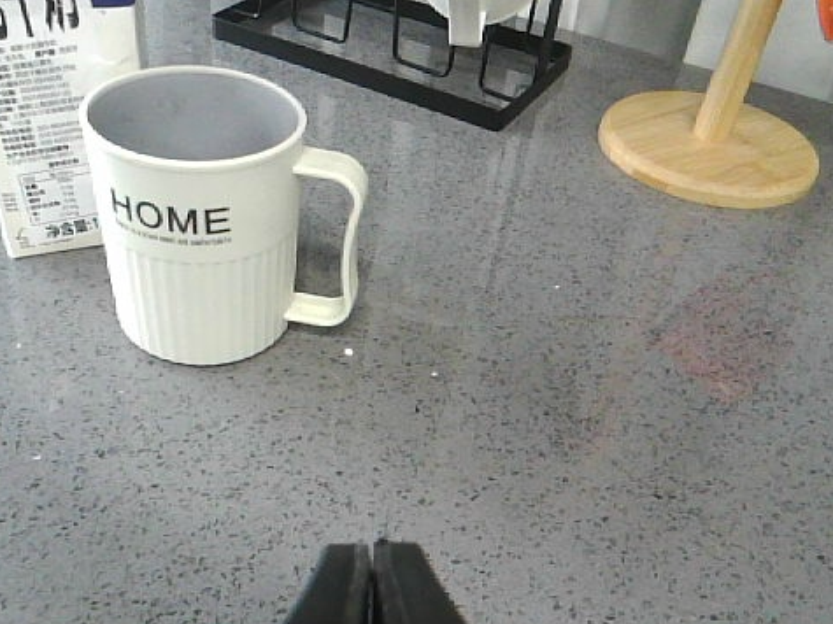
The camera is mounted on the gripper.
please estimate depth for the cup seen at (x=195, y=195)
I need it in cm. about 30.4 centimetres
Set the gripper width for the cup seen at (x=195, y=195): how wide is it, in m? about 0.102 metres
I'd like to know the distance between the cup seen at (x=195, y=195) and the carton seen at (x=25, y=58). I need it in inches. about 4.4 inches
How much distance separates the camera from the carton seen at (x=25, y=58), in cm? about 35.1 centimetres
